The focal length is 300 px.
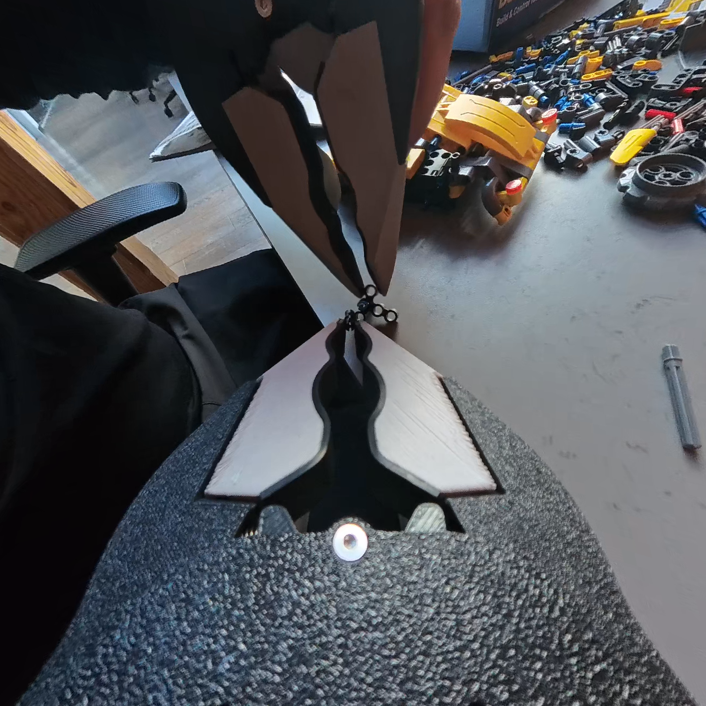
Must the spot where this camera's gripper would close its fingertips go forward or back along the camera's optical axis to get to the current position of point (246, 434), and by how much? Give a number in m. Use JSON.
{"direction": "back", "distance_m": 0.076}

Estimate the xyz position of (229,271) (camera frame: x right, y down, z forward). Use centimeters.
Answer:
(-15.4, -10.2, 37.1)

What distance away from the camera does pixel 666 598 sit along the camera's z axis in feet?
0.308

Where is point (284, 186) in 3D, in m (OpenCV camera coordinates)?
(-0.030, -0.073, 0.131)

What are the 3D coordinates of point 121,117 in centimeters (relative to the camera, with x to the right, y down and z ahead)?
(-241.5, -246.1, 309.5)

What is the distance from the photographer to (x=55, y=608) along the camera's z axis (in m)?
0.169

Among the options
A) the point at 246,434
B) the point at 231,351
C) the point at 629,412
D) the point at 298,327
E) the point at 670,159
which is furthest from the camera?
the point at 298,327

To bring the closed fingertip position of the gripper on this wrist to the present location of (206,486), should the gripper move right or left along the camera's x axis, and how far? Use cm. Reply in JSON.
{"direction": "left", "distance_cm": 3.2}

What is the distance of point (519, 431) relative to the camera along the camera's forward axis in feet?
0.421

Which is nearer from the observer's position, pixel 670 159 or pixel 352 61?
pixel 352 61

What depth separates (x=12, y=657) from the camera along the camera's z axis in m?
0.157

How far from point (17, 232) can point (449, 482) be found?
1.103 metres

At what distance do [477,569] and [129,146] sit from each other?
12.117 ft

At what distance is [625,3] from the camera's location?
26.5cm

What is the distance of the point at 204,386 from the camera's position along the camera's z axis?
0.922 feet

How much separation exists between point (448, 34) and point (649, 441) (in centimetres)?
16.9

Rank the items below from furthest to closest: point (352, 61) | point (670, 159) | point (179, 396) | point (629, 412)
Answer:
point (179, 396) > point (670, 159) > point (629, 412) > point (352, 61)

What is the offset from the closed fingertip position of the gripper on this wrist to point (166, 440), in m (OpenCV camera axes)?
(-0.146, 0.083, 0.080)

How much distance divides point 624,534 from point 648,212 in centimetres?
17.3

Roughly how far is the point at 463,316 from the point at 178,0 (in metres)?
0.167

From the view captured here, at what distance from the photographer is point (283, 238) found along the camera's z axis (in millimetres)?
236

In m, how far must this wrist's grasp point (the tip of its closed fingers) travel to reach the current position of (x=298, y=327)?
0.223

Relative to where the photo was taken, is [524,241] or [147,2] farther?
[524,241]

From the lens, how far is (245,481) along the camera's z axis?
66 millimetres

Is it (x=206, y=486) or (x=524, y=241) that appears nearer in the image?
(x=206, y=486)

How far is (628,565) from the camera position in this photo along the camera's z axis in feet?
0.327

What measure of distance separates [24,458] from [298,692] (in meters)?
0.209
